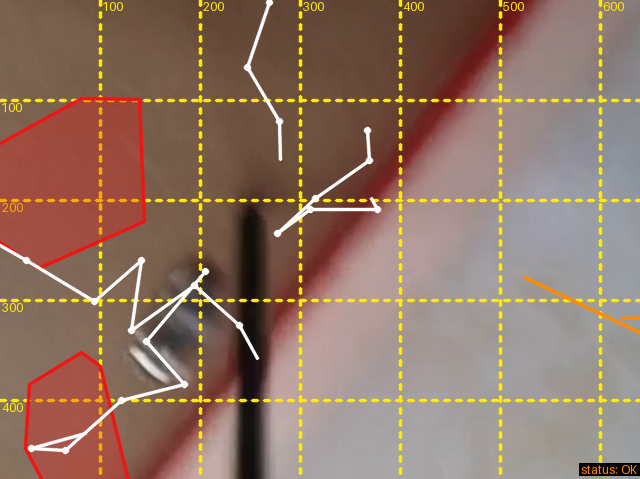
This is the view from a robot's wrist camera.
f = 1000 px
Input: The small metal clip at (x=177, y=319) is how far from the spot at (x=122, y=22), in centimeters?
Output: approx 5.4 cm
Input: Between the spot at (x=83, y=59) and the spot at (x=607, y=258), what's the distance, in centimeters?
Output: About 11.5 cm.
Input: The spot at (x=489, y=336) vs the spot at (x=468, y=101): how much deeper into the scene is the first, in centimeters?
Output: Around 3.4 cm deeper.
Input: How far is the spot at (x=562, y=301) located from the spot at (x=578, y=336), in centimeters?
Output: Estimated: 1.0 cm.
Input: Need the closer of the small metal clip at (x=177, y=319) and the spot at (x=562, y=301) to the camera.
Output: The small metal clip at (x=177, y=319) is nearer.
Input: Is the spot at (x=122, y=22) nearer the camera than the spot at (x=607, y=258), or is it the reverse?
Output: The spot at (x=122, y=22), by the look of it.
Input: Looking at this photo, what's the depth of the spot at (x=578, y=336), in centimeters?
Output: Roughly 21.2 cm.
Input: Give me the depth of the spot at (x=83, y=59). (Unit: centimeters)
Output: Roughly 15.2 cm.
